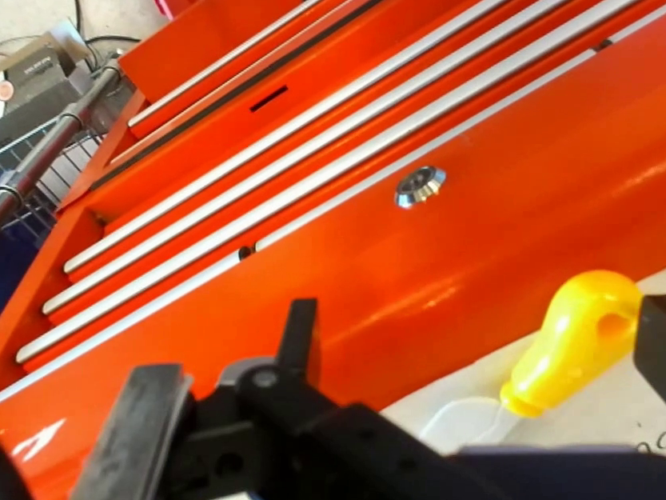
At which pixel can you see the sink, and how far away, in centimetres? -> I can't find the sink in this picture.
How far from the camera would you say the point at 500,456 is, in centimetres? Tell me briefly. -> I'd say 8.9 cm.
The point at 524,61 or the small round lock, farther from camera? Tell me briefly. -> That's the point at 524,61.
